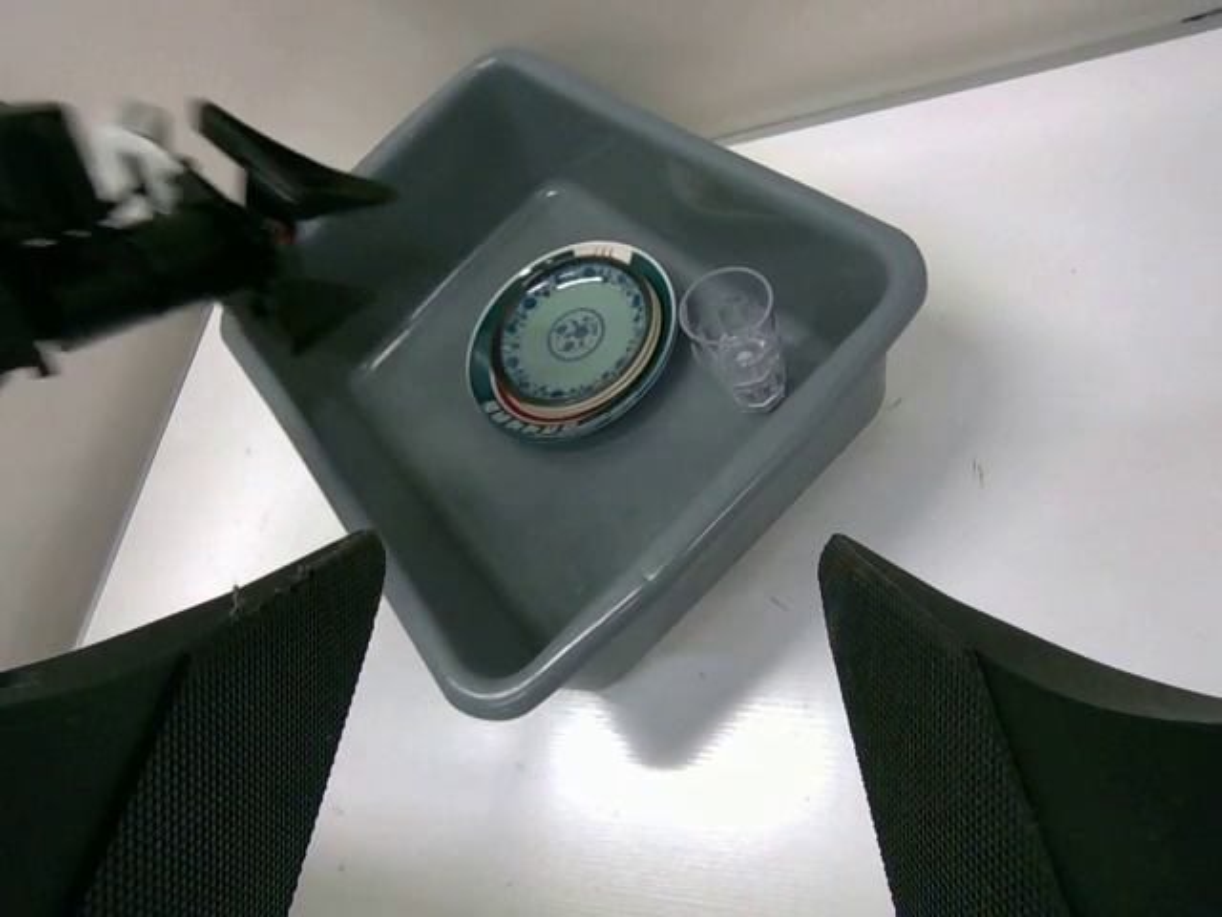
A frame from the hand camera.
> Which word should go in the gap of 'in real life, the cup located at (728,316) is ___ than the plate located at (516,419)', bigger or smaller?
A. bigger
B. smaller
B.
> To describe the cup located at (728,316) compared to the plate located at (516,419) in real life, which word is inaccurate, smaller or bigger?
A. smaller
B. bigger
B.
